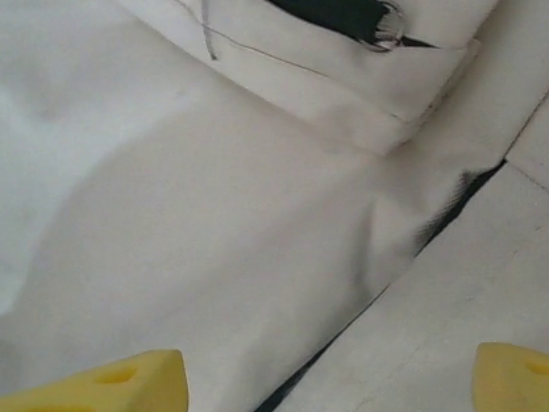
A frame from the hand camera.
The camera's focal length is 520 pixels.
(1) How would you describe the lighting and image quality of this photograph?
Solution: The image is rather soft and low in detail, with dim, diffuse lighting that is brighter towards the left.
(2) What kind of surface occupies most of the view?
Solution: Pale, off-white fabric with seams
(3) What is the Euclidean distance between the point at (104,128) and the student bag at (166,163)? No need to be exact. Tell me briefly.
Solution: Straight line: 3 cm.
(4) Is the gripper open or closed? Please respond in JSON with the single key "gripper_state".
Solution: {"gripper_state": "open"}
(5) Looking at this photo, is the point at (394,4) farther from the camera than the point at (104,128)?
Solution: no
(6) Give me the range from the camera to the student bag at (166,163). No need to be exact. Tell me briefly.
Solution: Roughly 19 cm from the viewpoint.
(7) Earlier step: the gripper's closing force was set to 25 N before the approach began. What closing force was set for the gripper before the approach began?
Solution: 25 N
